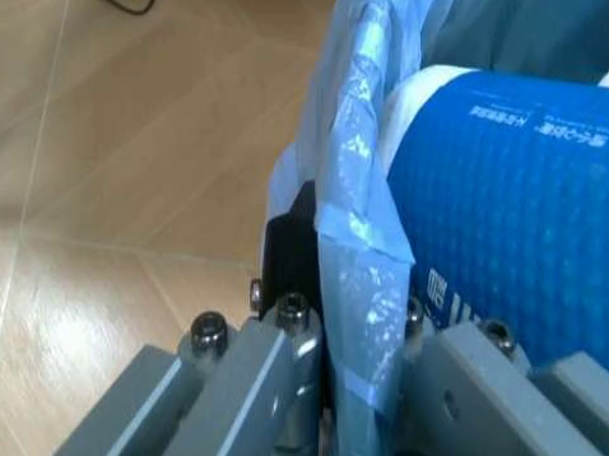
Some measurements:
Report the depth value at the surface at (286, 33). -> Somewhere near 98.7 centimeters.
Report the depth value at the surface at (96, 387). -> Somewhere near 73.2 centimeters.
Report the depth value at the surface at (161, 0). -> Somewhere near 90.9 centimeters.
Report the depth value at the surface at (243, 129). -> Somewhere near 90.8 centimeters.
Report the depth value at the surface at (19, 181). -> Somewhere near 75.6 centimeters.
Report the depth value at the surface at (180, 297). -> Somewhere near 80.3 centimeters.
